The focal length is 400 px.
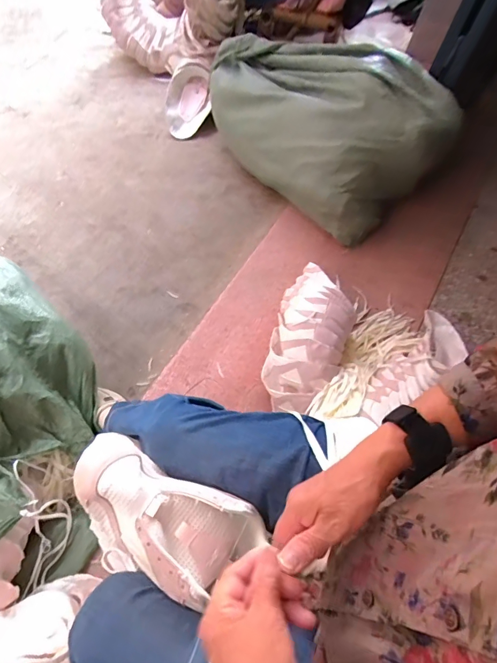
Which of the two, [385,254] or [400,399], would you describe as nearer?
[400,399]

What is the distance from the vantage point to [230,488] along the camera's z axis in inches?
17.54

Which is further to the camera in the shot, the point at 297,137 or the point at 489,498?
the point at 297,137

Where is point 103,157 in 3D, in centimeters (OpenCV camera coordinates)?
(-50.4, -60.5, 137.6)

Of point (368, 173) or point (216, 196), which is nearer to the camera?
point (368, 173)

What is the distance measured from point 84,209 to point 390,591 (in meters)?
1.265

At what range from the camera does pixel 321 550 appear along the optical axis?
0.299m

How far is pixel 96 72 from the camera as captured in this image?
166.1cm

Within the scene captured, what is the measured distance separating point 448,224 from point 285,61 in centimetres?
72.2

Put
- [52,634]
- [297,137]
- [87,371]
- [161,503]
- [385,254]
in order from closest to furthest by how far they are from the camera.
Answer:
[161,503], [52,634], [87,371], [297,137], [385,254]

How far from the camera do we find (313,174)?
3.467 feet

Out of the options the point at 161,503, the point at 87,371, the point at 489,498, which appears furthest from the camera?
the point at 87,371

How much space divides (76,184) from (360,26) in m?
1.548

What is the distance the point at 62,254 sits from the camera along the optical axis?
45.19 inches

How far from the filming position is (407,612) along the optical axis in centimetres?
27.4

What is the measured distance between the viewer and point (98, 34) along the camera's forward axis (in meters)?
1.703

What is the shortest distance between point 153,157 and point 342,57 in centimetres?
70.9

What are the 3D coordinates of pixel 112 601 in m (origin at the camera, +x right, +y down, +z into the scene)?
(-0.132, 0.263, 0.385)

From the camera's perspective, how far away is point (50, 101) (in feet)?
4.949

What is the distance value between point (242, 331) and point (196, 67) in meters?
1.044

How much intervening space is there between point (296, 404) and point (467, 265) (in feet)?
2.471

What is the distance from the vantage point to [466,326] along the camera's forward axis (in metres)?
1.099

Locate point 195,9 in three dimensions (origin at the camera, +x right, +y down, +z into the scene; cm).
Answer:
(-17.7, -106.7, 131.1)
